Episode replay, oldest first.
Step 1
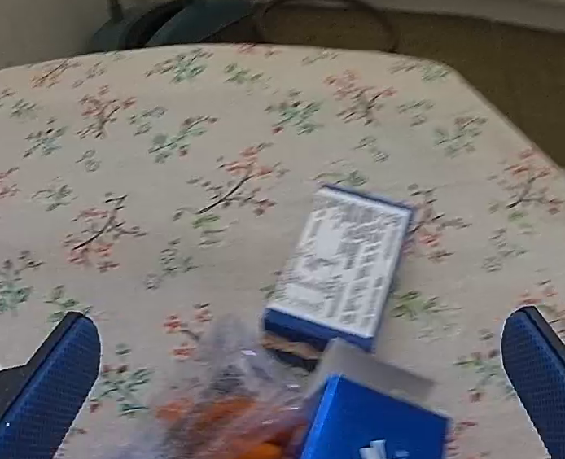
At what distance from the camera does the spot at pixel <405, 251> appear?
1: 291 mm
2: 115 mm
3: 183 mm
1
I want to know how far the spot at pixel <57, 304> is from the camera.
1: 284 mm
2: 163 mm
1
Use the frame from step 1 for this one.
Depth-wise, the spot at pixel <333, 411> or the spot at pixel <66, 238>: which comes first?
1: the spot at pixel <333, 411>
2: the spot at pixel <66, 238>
1
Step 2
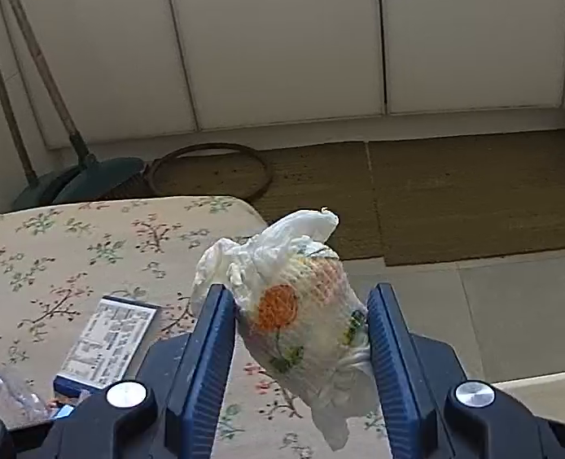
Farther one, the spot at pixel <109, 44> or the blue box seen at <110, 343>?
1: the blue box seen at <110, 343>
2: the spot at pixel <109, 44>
2
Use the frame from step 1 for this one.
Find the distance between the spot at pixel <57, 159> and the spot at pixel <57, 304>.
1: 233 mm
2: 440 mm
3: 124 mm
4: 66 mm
3
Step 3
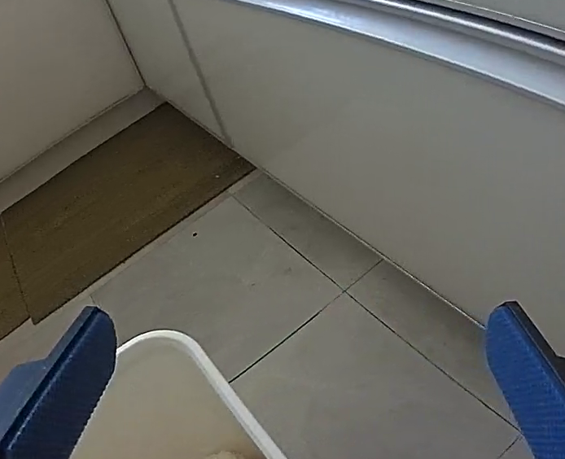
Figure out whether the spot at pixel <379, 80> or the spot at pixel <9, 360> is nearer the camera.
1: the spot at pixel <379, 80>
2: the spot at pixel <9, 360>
1
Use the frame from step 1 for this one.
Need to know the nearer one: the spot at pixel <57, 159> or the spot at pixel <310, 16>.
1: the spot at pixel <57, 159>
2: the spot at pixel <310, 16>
1
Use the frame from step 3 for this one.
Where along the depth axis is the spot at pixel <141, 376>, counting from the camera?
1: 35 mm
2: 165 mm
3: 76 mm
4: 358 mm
4
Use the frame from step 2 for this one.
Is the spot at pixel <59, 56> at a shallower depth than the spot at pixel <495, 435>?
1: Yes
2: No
2
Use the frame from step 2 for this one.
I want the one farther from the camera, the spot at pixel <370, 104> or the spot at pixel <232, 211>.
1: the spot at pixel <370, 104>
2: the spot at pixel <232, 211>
1
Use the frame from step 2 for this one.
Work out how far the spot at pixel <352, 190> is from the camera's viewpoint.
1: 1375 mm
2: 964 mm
2
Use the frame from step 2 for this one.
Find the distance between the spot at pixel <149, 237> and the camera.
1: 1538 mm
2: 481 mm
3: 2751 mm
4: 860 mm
2
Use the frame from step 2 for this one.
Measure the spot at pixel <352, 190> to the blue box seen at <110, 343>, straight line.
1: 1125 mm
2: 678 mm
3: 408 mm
2
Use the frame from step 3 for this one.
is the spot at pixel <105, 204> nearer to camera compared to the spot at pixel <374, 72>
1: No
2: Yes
1
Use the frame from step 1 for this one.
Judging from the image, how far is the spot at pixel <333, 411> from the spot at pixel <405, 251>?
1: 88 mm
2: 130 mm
2
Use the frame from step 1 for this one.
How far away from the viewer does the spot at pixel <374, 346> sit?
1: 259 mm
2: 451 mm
1
